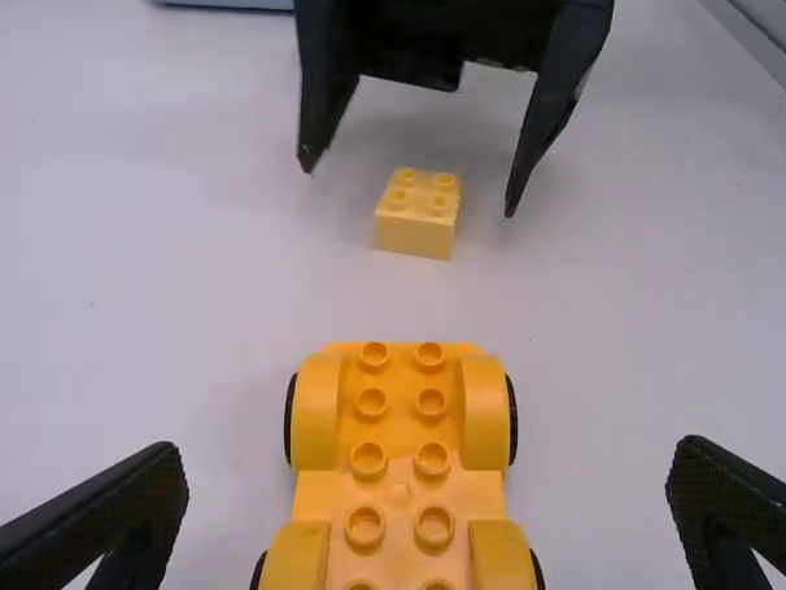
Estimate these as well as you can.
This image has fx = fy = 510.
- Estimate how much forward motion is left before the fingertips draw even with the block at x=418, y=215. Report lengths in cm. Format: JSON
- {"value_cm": 12.4}
